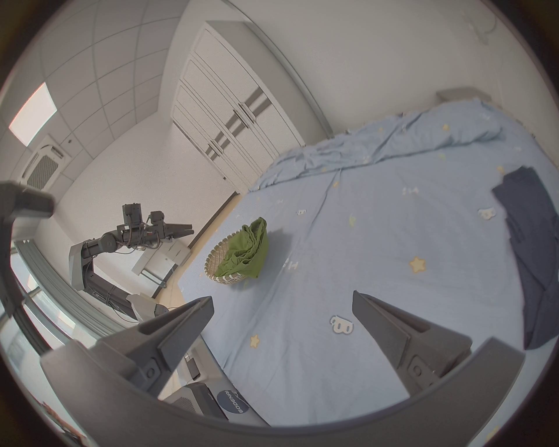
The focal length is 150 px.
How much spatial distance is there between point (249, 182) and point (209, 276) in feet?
6.210

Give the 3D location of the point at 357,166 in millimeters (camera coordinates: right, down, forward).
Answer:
(356, -258, 609)

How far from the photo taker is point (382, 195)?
1.363 ft

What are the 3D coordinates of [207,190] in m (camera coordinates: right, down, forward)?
(-1.697, -0.801, 3.375)

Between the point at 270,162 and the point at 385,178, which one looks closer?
the point at 385,178

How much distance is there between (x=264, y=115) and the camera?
1.213 meters

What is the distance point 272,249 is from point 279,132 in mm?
1214

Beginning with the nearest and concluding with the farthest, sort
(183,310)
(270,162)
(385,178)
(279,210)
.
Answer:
1. (183,310)
2. (385,178)
3. (279,210)
4. (270,162)

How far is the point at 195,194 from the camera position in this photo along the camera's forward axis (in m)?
3.200

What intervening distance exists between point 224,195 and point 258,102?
9.257 feet

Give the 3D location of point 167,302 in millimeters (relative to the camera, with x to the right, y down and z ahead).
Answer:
(-1981, 1401, 2116)

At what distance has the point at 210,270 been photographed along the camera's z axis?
0.596 m

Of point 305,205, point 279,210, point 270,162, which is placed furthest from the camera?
point 270,162

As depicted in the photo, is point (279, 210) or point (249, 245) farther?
point (279, 210)

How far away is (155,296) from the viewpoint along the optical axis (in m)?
2.526

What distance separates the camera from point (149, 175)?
99.88 inches

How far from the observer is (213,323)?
1.509ft

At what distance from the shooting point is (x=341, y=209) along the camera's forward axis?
0.493 m

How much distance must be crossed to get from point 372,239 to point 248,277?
1.419 feet

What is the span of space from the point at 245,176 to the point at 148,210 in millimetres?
2351

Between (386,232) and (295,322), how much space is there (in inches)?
12.48

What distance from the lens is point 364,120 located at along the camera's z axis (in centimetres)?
122.7

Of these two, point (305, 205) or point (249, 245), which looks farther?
point (305, 205)
